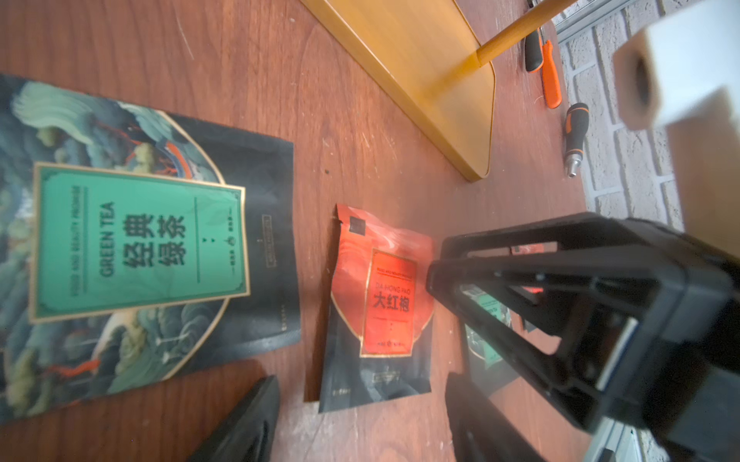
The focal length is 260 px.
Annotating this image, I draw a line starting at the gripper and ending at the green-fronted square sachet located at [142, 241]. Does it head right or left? left
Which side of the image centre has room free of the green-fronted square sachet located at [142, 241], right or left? right
